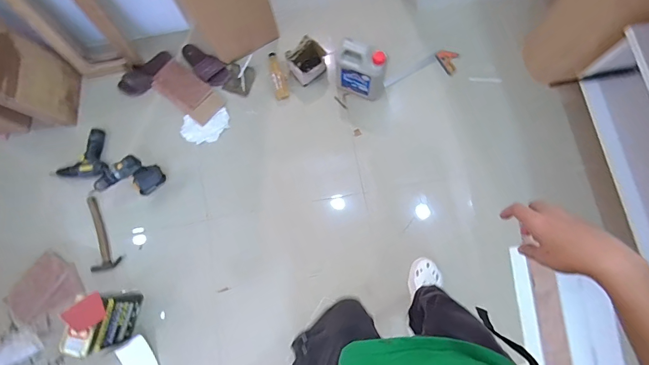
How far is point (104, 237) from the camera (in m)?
1.38
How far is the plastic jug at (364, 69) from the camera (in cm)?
138.0
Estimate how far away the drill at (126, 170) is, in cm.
130.8
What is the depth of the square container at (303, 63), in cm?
147.0
